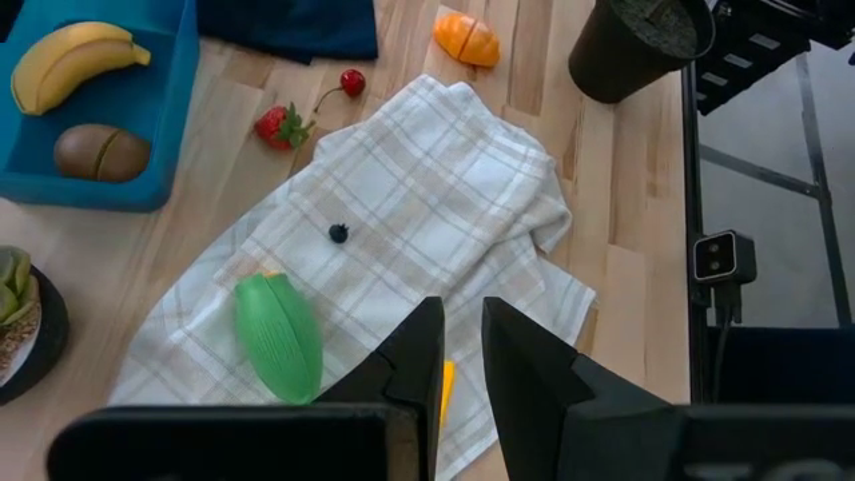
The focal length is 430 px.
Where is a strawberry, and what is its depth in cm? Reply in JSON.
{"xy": [281, 128], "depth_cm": 35.0}
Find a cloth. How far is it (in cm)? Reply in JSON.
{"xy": [295, 28], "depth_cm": 39.8}
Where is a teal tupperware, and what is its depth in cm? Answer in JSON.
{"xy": [135, 99], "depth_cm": 34.6}
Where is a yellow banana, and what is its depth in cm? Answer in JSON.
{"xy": [90, 48], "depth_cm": 31.7}
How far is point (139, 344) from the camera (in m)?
0.284
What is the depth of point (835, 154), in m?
1.941
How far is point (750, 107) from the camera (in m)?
1.880
